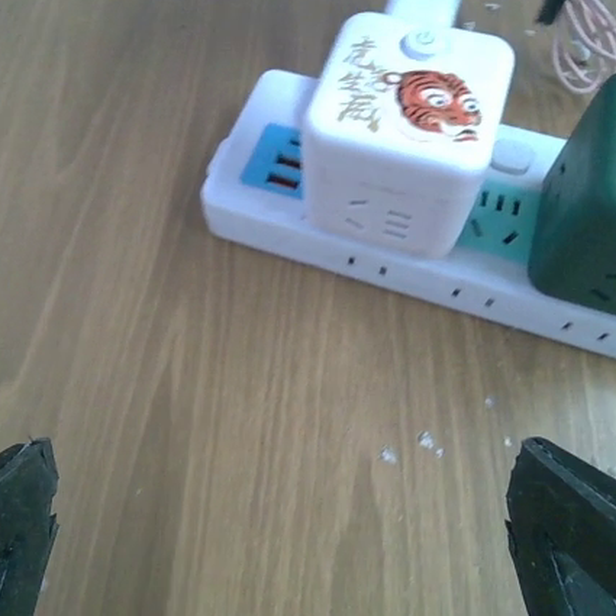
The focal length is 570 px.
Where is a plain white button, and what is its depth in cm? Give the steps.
Position in the image: (426, 42)
Edge pixels: (404, 53), (443, 33)
Apparent size = √((443 - 404)² + (53 - 33)²) = 44 px
Actual size ≈ 1.4 cm
Distance = focal length × actual size / apparent size = 570 × 1.4 / 44 = 18.1 cm
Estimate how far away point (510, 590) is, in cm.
18.6
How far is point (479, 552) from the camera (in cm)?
19.1
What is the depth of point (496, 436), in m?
0.21
